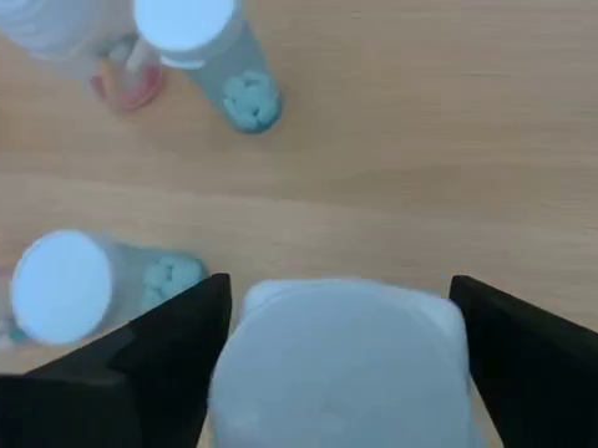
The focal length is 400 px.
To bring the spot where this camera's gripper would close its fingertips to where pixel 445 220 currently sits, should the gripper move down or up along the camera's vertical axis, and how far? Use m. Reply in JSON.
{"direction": "up", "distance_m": 0.021}

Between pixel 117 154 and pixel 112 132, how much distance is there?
0.034ft

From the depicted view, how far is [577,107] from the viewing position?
0.141 m

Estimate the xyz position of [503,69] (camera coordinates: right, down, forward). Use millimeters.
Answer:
(75, -57, 147)

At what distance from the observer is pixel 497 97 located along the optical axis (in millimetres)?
146

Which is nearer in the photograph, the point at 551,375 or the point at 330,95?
the point at 551,375

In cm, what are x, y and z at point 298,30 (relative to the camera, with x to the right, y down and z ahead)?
(0.0, -7.8, 16.2)

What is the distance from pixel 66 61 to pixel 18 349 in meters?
0.113

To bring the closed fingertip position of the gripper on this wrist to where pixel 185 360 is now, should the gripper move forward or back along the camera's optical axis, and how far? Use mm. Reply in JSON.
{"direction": "back", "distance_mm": 30}

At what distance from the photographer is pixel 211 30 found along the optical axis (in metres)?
0.098

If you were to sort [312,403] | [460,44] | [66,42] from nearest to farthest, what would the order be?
[312,403] < [66,42] < [460,44]

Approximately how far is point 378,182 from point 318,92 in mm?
42

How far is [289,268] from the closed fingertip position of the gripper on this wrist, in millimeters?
43

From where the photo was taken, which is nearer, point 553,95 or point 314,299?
point 314,299

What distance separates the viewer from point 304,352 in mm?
62

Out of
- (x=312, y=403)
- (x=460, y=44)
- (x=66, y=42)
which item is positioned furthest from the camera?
(x=460, y=44)

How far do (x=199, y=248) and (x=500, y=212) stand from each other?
0.110 metres

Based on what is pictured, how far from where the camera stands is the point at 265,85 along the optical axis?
0.144m

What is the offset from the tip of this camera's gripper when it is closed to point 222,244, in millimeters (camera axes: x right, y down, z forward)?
(-41, -12, 45)

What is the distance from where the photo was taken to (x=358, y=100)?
0.154 metres

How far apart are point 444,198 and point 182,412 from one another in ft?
0.358

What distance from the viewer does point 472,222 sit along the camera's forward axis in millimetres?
141

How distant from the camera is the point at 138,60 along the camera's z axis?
15.9 centimetres

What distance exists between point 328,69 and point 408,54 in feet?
0.101

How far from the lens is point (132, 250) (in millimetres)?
110

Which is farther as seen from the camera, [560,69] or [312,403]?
[560,69]

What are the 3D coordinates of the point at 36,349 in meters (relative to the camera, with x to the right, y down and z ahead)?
(-0.104, 0.050, 0.159)
